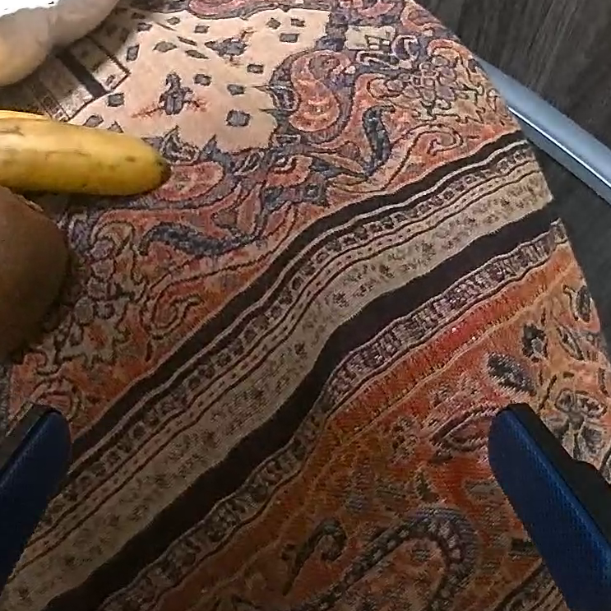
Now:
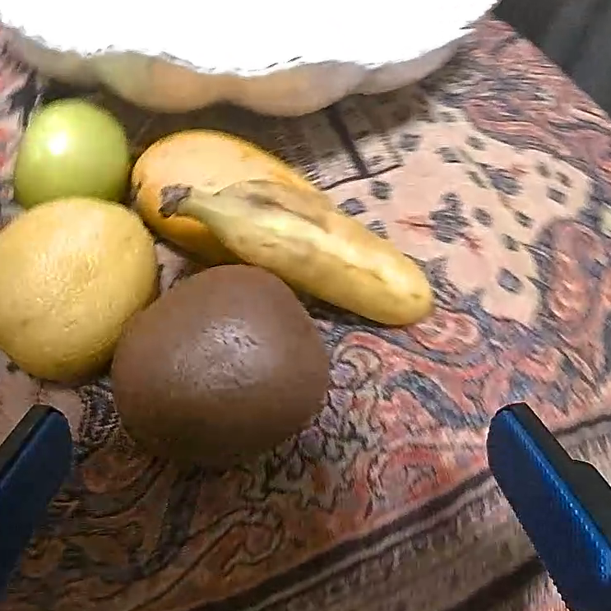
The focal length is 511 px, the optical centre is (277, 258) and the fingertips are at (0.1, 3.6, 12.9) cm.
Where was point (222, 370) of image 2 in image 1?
out of view
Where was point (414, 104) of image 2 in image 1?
[134, 22]
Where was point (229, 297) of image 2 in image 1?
out of view
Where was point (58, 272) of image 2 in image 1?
out of view
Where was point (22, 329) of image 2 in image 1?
out of view
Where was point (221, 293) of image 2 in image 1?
out of view
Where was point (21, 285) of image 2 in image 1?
out of view
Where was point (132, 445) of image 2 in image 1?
out of view
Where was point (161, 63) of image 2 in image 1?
out of view
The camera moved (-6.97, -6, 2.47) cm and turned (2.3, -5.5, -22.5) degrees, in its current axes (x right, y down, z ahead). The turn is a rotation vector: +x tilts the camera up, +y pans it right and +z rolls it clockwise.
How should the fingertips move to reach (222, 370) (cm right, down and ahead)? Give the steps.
In image 1: out of view, so can't triangulate
Depth by eye ≈ 12.7 cm
Right of the camera = (x - centre x) * depth / focal length = (222 - 277) * 12.7 / 511 = -1.4 cm
Down from the camera = (y - centre y) * depth / focal length = (370 - 258) * 12.7 / 511 = 2.8 cm
From the fingertips = (right, down, depth) - fingertips = (-1.4, 2.8, 12.7) - (0.1, 3.6, 12.9) = (-1.5, -0.8, -0.2) cm
Is that point where the fingertips would close? yes
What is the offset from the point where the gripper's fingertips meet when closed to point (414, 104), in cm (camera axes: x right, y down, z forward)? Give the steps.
In image 1: (134, 22)
Lens distortion: too large to triangulate
Depth by eye ≈ 23.7 cm
Right of the camera ≈ 6.7 cm
Down from the camera ≈ -7.6 cm
From the fingertips = (right, down, depth) - fingertips = (6.7, -7.6, 23.7) - (0.1, 3.6, 12.9) = (6.6, -11.2, 10.8) cm
Is that point where the fingertips would close? no
